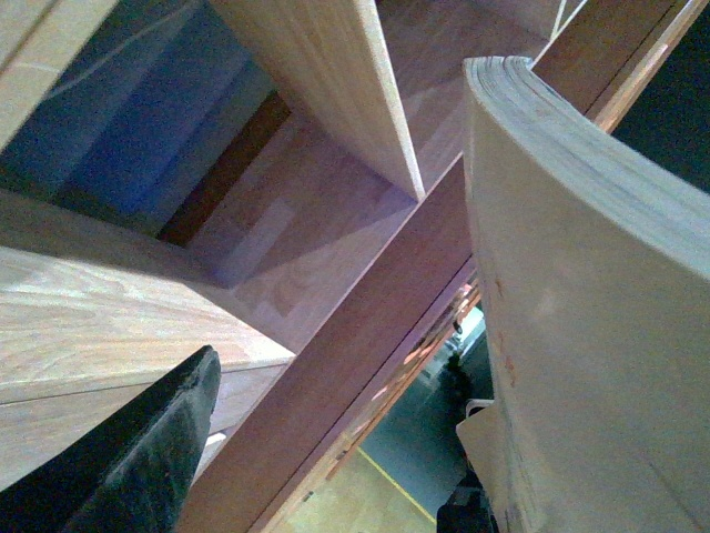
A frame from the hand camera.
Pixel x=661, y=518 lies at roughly 77 mm from the camera.
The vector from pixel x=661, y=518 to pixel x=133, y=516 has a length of 89 mm.
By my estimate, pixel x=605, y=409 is 82 mm from the camera.
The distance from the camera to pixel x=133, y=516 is 70 mm.
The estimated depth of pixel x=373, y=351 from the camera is 807 mm.
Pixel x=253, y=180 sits 799 mm from the camera.
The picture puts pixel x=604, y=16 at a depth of 895 mm.
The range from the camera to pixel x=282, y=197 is 784 mm.
